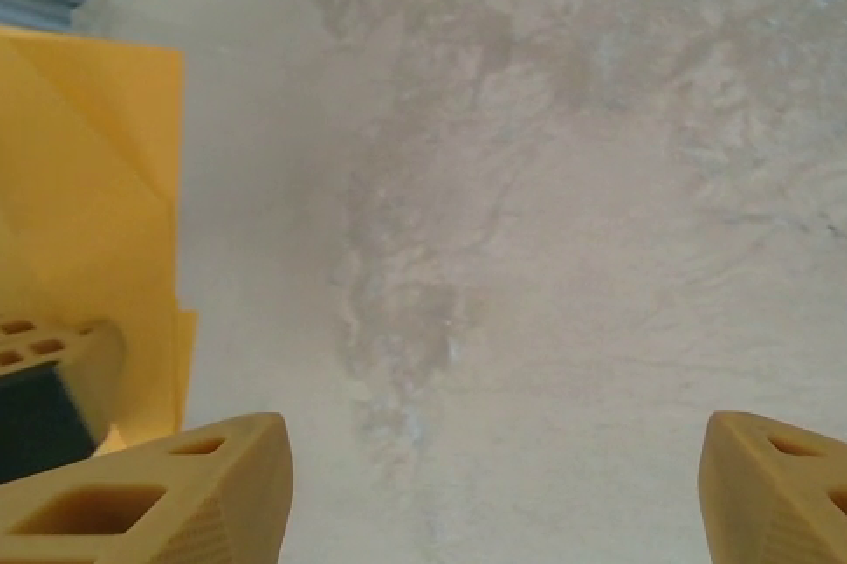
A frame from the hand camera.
Question: Please say if the paper plane at x=60, y=184 is on the left or right of the tool. Reply in plain English.
Answer: Confirmed: left.

Question: What is the remaining forward travel for the fingers to reach the paper plane at x=60, y=184? Round it. Reply in plain English.
Answer: Close to 6 inches.

